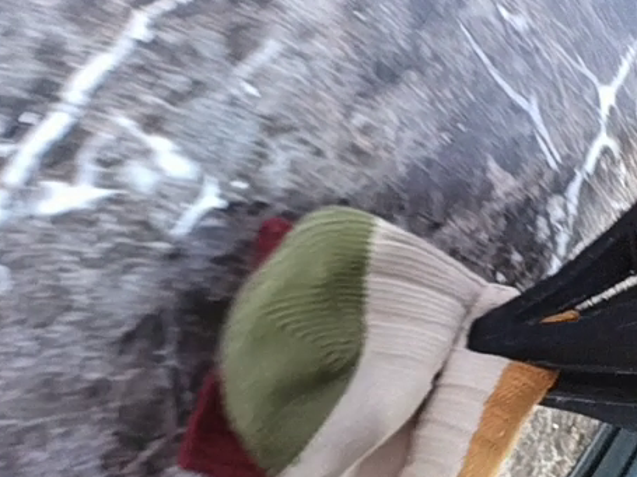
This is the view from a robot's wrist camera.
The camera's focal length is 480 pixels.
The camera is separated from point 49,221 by 10.8 cm.
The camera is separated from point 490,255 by 16.4 cm.
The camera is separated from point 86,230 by 11.2 cm.
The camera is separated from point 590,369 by 10.0 cm.
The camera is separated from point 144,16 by 12.3 cm.
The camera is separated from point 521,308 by 12.5 cm.
